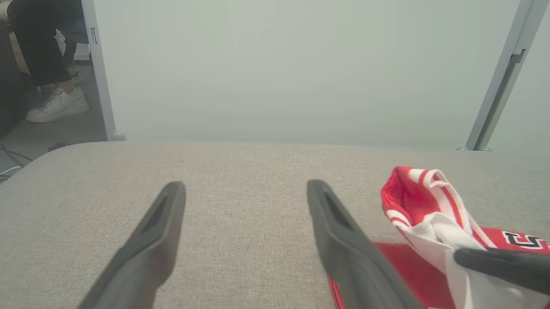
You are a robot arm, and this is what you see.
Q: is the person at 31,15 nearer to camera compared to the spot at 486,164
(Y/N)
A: N
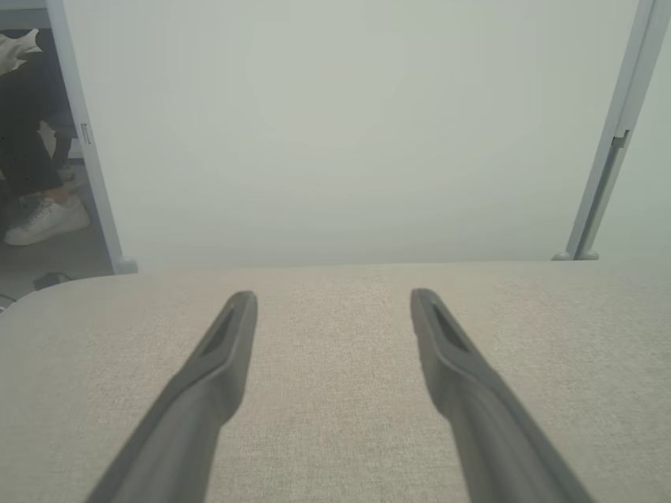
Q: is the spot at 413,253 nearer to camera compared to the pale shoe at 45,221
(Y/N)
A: Y
